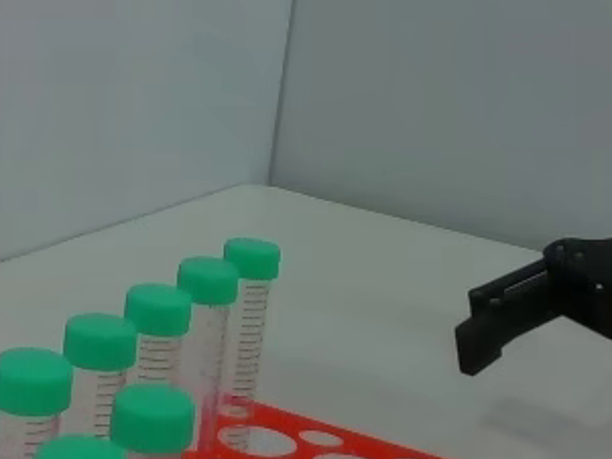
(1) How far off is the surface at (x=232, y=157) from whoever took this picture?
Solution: 99.7 cm
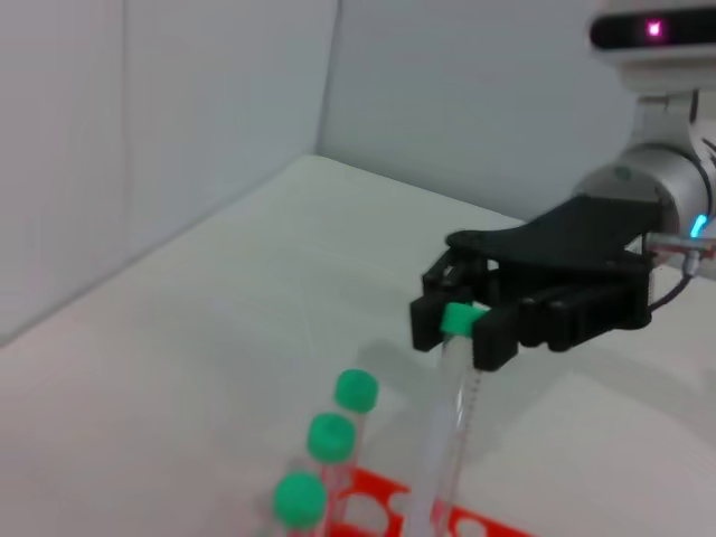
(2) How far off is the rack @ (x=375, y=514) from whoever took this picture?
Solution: 34.9 cm
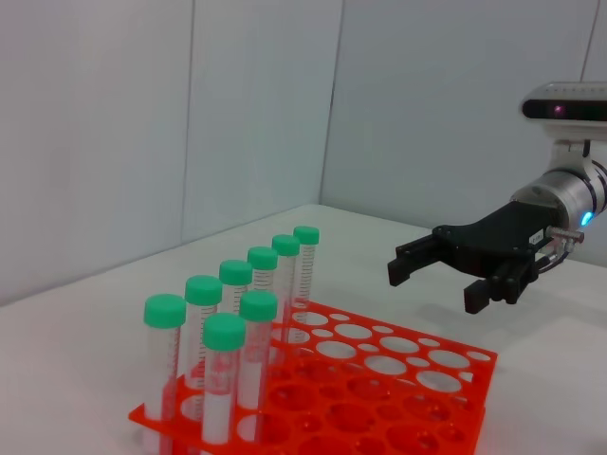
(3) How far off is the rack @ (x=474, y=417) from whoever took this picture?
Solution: 34.2 cm
